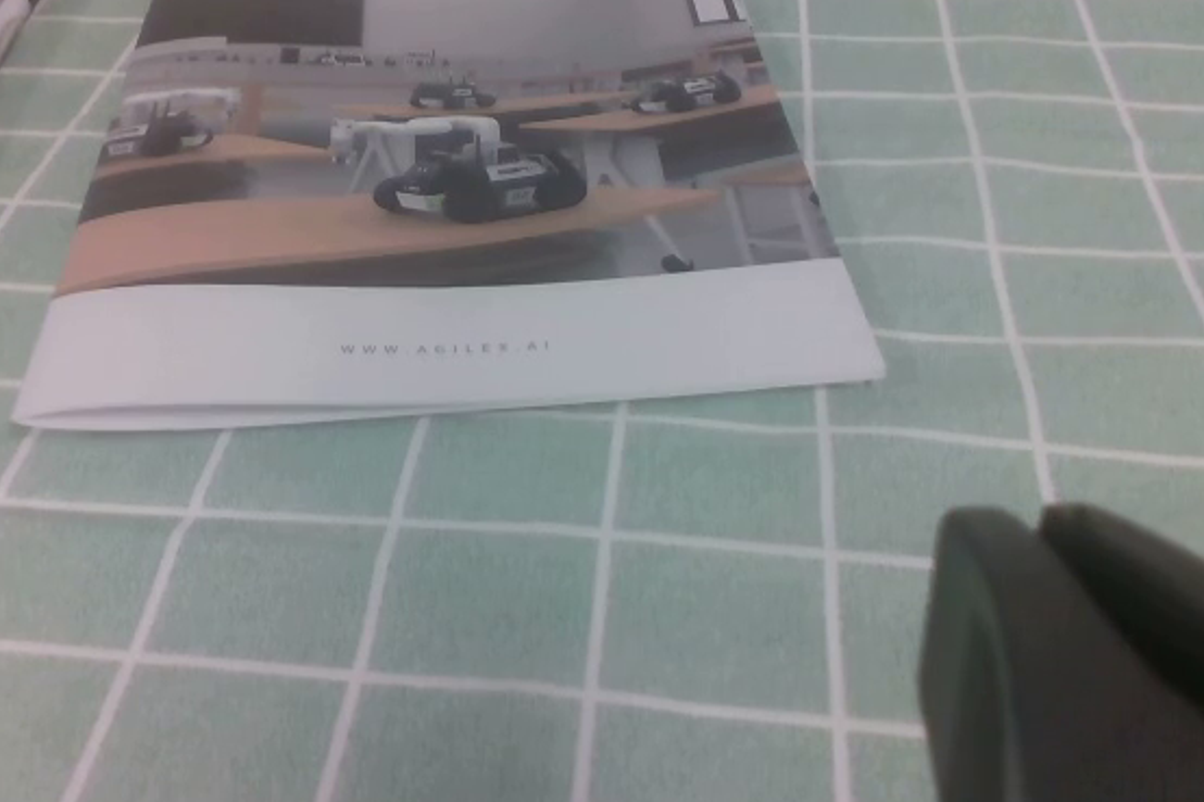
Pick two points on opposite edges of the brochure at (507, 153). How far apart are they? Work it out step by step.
True size ≈ 21.0 cm
Edge pixels: (91, 181), (792, 134)
Size in the image = √((792 - 91)² + (181 - 134)²) = 703 px
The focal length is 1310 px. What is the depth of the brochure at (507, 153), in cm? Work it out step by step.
Distance from the camera = focal length × true size / size in the image = 1310 × 21.0 / 703 = 39.1 cm
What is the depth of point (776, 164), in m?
0.387
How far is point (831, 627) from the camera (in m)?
0.266
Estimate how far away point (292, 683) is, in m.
0.263
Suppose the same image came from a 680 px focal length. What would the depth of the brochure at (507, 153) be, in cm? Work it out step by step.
Distance from the camera = focal length × true size / size in the image = 680 × 21.0 / 703 = 20.3 cm
